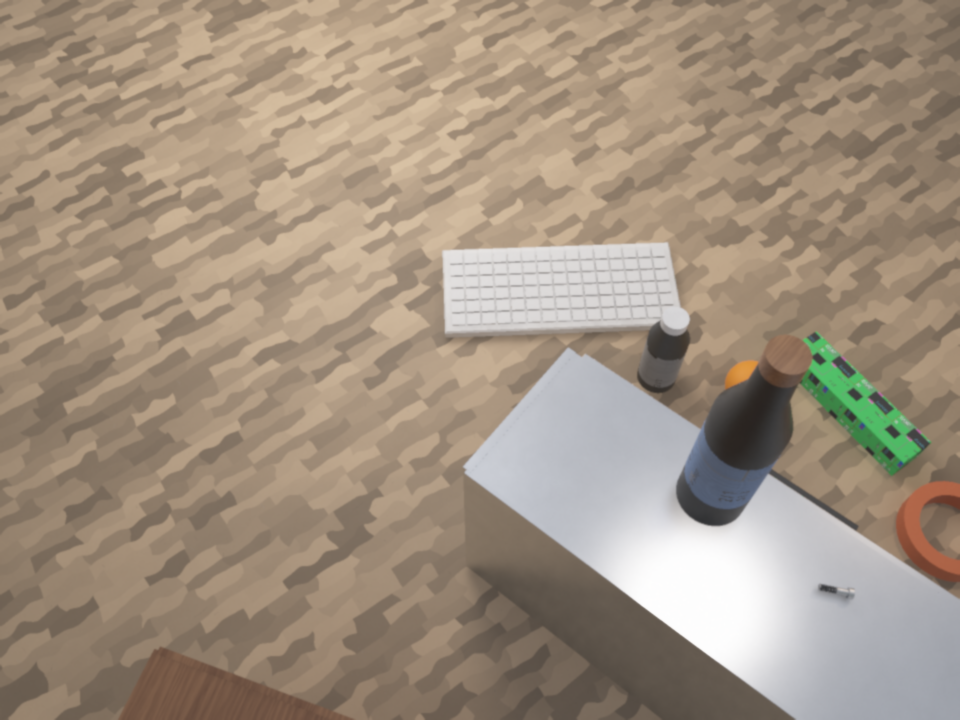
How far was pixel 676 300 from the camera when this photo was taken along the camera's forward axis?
1.190 m

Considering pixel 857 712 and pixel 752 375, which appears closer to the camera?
pixel 752 375

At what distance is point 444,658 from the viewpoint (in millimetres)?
975

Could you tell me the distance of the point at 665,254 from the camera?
1228 mm

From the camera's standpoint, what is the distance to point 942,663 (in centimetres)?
72.6

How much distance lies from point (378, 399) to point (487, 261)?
237 millimetres

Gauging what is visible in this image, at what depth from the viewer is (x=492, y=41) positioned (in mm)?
1456

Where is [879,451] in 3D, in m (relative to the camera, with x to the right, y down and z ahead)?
(0.462, 0.106, 1.077)

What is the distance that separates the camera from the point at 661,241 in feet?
4.121

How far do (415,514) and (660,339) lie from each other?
1.119ft

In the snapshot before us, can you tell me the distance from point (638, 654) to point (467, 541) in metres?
0.207

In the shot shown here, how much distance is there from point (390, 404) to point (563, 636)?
344 mm

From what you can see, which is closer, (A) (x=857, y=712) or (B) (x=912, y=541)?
(A) (x=857, y=712)

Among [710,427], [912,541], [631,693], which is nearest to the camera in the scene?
[710,427]

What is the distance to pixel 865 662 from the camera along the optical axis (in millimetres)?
726

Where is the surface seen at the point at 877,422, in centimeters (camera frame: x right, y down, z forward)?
(45.9, 7.2, 107.6)

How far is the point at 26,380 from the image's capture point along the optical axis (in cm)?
114.3
